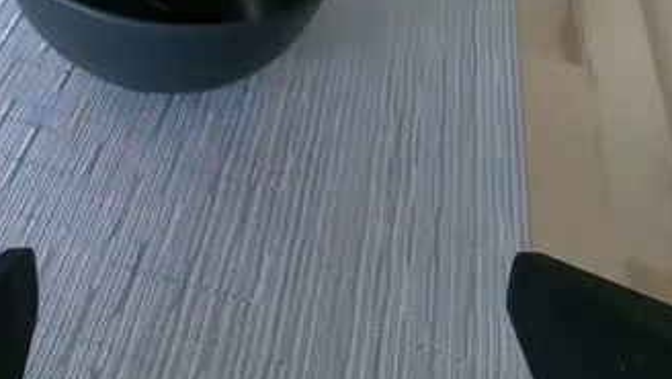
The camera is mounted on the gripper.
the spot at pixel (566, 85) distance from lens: 0.392 m
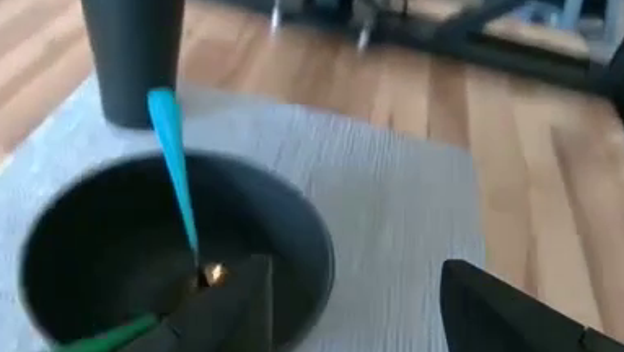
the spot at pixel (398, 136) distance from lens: 0.504 m
